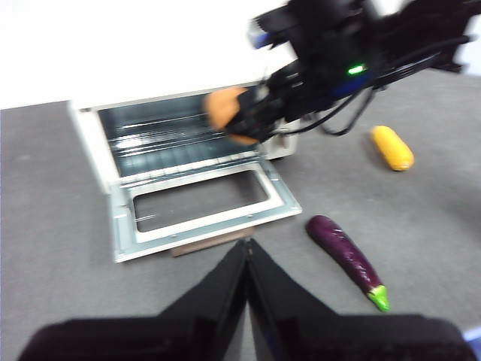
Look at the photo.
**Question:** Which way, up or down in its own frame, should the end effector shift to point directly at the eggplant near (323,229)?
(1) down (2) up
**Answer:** 1

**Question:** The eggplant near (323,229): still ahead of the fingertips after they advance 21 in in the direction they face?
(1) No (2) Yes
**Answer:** 1

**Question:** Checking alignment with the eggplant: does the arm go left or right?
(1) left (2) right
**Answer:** 2

